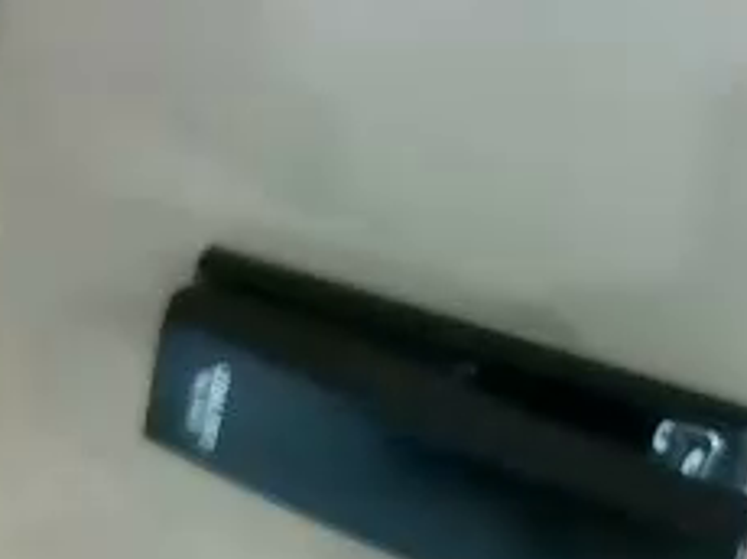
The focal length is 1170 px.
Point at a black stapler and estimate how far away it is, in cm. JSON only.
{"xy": [569, 482], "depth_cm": 19.2}
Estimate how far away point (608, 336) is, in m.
0.230
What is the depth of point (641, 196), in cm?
21.9
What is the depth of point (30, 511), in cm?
25.8
